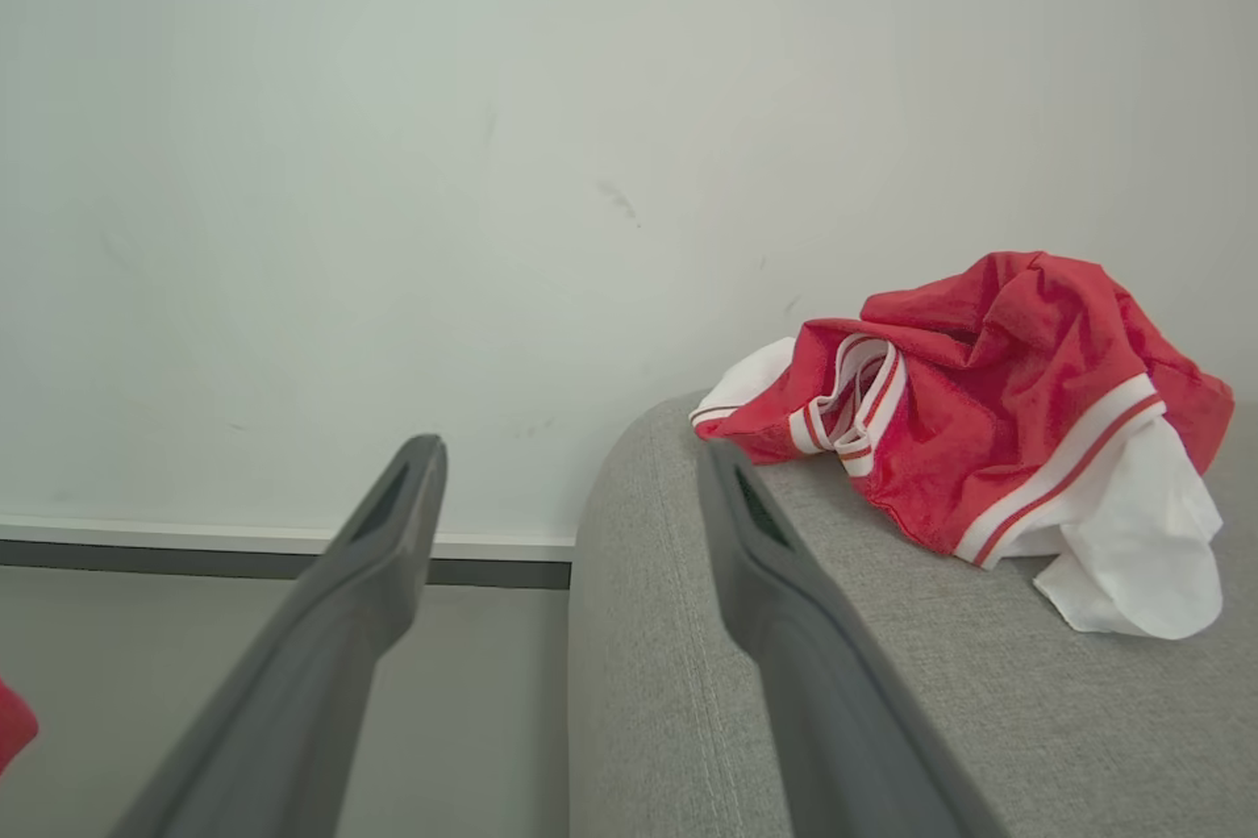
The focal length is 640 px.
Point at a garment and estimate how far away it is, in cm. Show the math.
Location: (1007, 405)
Endpoints: (936, 550), (1083, 262)
Apparent size = √((1083 − 936)² + (550 − 262)²) = 323 px
Actual size ≈ 13.5 cm
Depth = focal length × actual size / apparent size = 640 × 13.5 / 323 = 26.7 cm
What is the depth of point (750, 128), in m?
0.493
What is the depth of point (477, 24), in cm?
45.5
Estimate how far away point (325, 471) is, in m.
0.647
